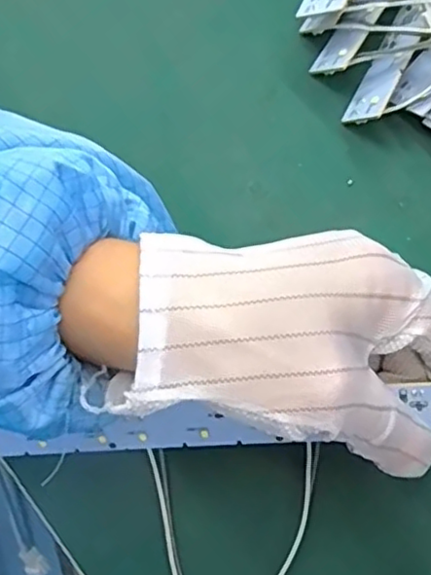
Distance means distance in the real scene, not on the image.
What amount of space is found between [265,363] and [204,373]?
17 mm

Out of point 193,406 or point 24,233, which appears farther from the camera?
point 193,406

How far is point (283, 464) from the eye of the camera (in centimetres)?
24.0

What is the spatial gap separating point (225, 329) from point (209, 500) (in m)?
0.097

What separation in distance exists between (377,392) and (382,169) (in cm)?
11.5

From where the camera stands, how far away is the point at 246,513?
243 millimetres

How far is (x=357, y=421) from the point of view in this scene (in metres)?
0.193

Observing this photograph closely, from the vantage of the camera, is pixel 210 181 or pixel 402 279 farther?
pixel 210 181

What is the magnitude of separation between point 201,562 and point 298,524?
0.133 ft

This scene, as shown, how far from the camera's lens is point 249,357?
0.589 feet

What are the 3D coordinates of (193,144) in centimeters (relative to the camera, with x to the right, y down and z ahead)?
(-0.9, -6.3, 27.9)

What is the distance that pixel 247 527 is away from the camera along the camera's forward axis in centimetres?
24.2

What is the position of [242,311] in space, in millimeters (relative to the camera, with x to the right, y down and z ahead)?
(8, 7, 183)

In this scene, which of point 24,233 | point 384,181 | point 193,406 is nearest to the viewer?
point 24,233

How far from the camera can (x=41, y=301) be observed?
19.2cm

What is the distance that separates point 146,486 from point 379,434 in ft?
0.339

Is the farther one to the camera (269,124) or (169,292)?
(269,124)

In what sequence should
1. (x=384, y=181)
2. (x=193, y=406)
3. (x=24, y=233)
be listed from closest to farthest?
(x=24, y=233) → (x=193, y=406) → (x=384, y=181)

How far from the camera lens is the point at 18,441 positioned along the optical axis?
26.5 cm

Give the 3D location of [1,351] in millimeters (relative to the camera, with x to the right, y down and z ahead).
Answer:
(-58, 17, 182)

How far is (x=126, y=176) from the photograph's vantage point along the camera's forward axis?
241 mm

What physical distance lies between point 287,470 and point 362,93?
0.163 metres

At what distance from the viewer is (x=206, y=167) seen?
27.9 cm
